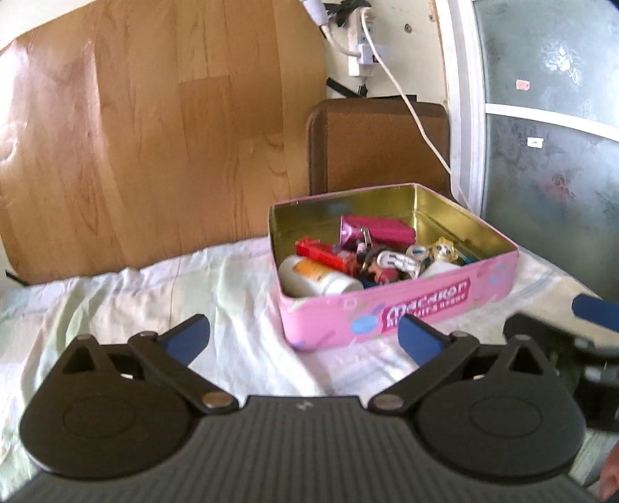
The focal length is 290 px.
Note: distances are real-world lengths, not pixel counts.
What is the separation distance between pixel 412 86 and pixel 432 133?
11.7 cm

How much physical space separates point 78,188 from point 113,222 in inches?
3.81

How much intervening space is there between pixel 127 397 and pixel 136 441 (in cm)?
1.5

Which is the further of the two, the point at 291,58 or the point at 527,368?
the point at 291,58

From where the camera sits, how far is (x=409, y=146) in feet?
1.82

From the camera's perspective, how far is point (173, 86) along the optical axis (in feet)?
1.27

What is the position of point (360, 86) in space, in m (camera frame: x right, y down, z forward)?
(0.117, -0.316, 0.492)

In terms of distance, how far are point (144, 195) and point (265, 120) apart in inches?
9.95

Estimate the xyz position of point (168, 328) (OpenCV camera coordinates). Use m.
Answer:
(-0.171, 0.103, 0.334)

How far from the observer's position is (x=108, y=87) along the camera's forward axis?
0.35 meters

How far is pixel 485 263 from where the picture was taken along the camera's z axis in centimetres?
26.6

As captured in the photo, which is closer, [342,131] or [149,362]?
[149,362]

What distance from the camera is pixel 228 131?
17.92 inches

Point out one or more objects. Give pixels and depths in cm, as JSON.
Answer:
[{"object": "red carton", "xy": [325, 252], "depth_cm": 35.4}, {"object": "little yellow-haired figurine", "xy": [444, 249], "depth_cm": 37.3}, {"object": "magenta pouch", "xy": [377, 230], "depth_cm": 36.9}, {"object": "orange label", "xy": [315, 277], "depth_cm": 31.7}]

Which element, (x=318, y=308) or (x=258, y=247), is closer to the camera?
(x=318, y=308)

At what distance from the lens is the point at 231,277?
0.42 metres

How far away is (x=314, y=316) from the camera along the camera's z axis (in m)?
0.26

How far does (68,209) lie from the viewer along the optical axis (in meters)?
0.41
